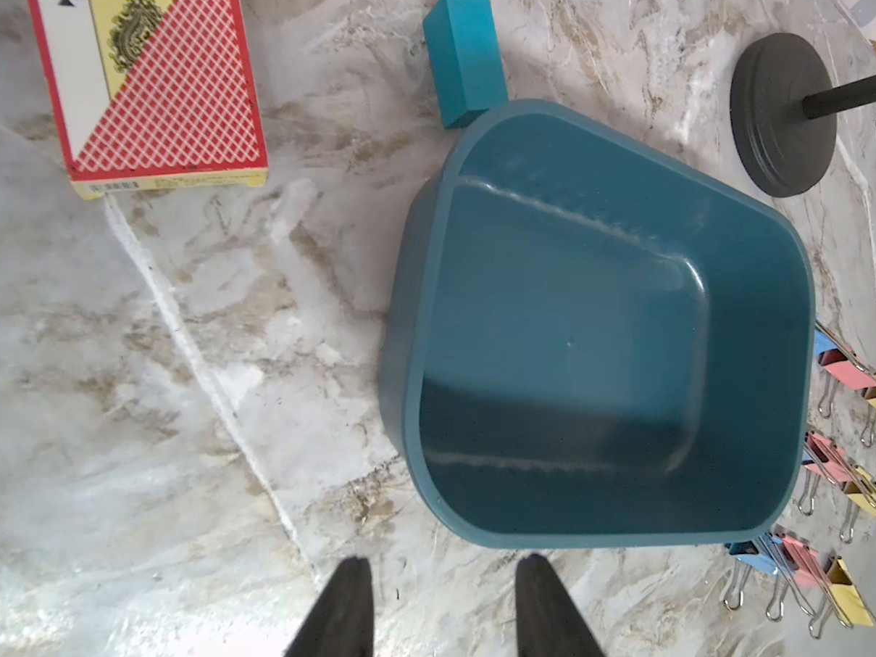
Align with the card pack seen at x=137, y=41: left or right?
From what I can see, left.
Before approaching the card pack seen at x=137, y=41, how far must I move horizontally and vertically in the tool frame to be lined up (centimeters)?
The alignment correction needed for the card pack seen at x=137, y=41 in gripper coordinates is 10.8 cm to the left and 8.8 cm up.
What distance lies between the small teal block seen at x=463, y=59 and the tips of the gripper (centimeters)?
I estimate 20.3 cm.
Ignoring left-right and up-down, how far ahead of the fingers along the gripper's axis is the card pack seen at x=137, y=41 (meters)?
Something like 0.129 m.
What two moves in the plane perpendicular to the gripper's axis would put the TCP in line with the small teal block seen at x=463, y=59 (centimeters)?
Go 0.8 cm to the right and 8.0 cm up.
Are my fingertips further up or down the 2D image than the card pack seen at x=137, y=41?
In the 2D image, the fingertips appear further down.
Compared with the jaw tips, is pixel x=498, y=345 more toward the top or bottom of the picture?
Pixel x=498, y=345 is closer to the top edge than the jaw tips.
